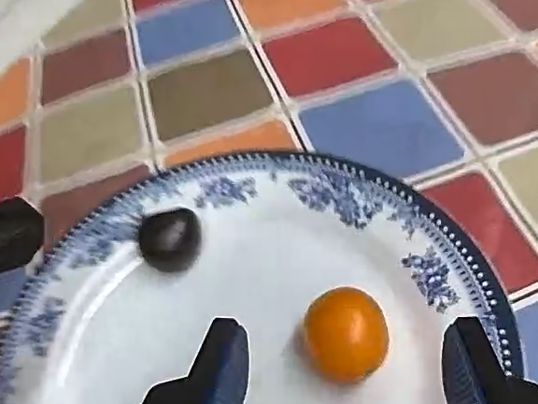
- To push the dark round fruit located at (171,237) closer to the small orange fruit located at (346,335), which way in the camera image should the gripper shove it, left or right?
- Right
- To move the small orange fruit located at (346,335) onto the spot of the dark round fruit located at (171,237) by the shortest path, which way does it go in the image, right or left?
- Left
